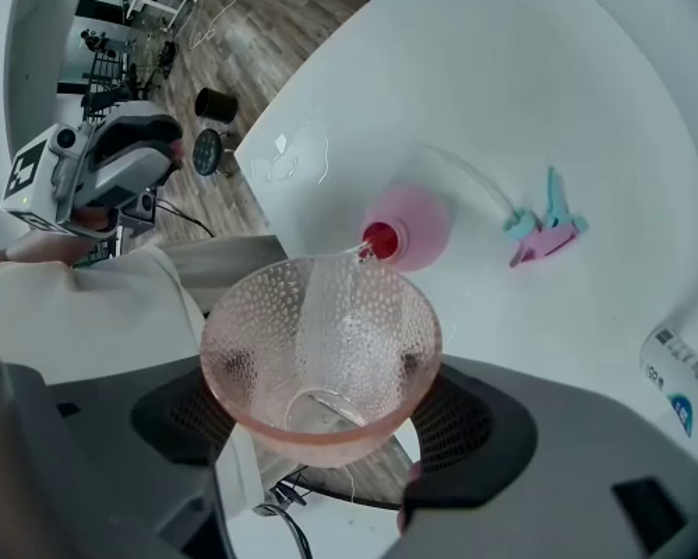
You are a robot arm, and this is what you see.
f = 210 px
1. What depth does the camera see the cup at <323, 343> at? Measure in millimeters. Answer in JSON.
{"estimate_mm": 109}
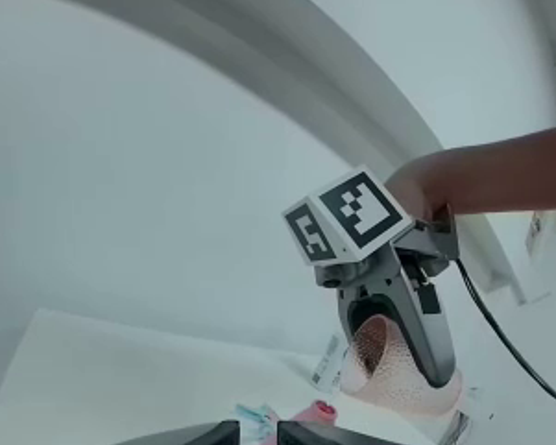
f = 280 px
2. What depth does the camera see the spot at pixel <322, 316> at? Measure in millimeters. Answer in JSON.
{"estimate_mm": 831}
